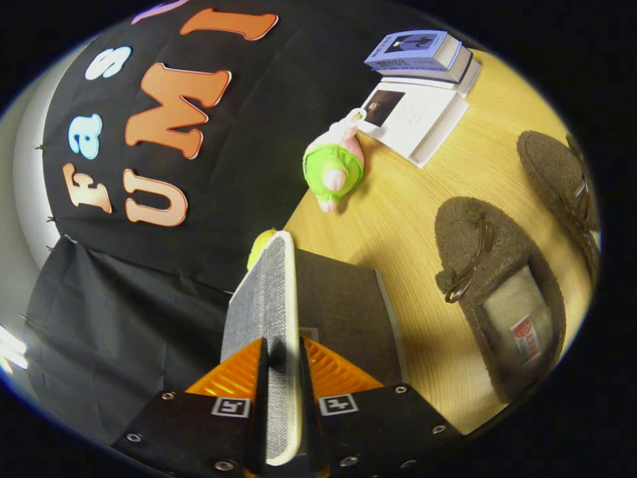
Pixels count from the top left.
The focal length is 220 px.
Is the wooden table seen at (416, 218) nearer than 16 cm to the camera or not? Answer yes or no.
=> no
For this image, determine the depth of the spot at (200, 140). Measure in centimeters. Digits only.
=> 58.3
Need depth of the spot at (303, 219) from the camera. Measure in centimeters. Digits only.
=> 65.7
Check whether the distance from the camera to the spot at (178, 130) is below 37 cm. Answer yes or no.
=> no
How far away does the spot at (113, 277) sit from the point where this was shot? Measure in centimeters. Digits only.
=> 73.6
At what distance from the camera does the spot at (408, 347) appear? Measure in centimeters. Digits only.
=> 23.0
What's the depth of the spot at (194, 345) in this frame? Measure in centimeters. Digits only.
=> 78.2
